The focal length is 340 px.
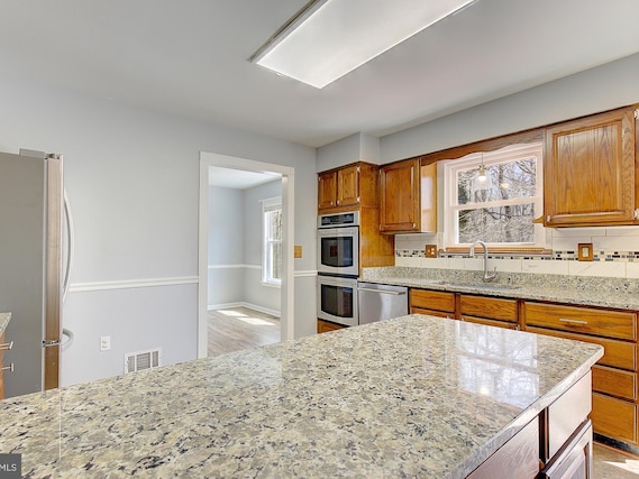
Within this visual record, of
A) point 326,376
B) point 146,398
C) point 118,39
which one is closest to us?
point 146,398

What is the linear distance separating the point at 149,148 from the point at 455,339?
2.82 m

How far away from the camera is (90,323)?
101 inches

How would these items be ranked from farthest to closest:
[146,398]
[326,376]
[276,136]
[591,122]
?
[276,136], [591,122], [326,376], [146,398]

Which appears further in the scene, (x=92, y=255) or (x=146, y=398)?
(x=92, y=255)

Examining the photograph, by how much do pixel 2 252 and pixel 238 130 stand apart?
233 centimetres

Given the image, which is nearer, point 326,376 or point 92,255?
point 326,376

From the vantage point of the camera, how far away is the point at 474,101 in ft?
9.37

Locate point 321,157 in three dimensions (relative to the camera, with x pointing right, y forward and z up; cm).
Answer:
(2, 403, 97)

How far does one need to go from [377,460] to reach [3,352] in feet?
6.26

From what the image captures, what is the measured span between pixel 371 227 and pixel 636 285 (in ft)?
6.87

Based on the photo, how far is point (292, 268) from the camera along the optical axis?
3816mm

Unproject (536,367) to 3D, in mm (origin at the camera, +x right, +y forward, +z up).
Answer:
(581, 948, -345)

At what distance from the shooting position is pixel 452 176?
11.8ft

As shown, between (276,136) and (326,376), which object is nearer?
(326,376)

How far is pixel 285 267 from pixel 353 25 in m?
2.55

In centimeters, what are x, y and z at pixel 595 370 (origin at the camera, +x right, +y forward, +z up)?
(165, 212, -79)

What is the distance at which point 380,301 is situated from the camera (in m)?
3.31

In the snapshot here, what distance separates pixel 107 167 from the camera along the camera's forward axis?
2.66 m

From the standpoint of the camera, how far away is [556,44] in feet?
6.74

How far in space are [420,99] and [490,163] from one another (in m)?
1.02

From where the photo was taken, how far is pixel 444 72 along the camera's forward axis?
92.3 inches

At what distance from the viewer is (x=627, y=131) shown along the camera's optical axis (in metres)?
2.25
